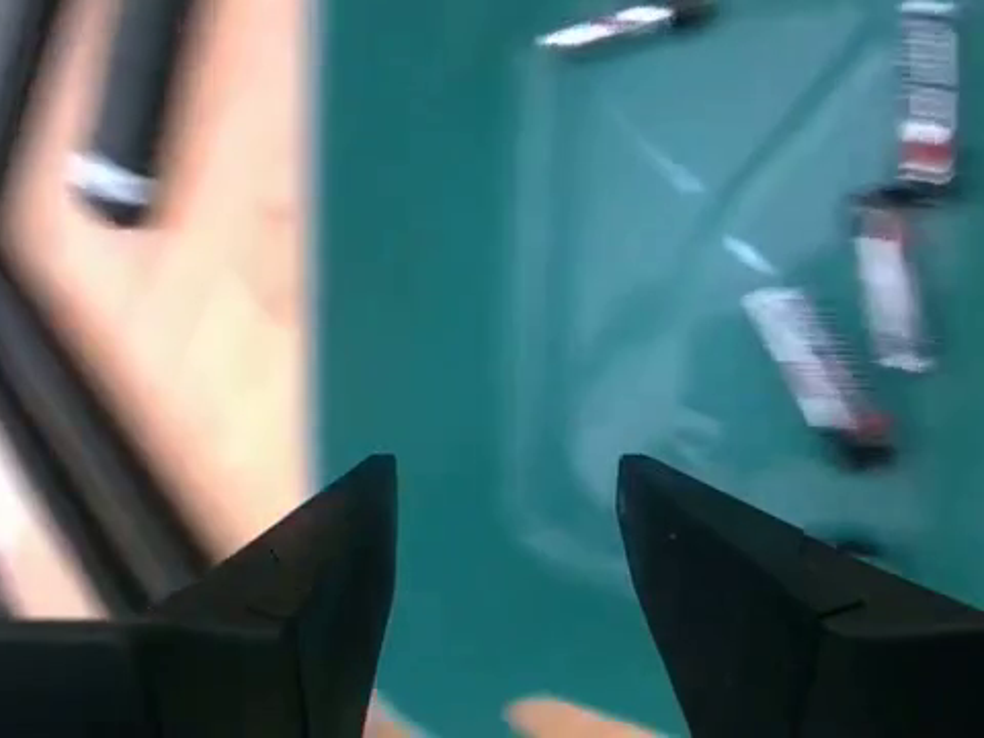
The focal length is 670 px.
1. Find the gripper displacement, left-right and up-down in the camera view, that aligns it with the silvery battery near <923, 154>. Give it in inches. Round it.
Move the gripper 4 in to the right and 2 in up.
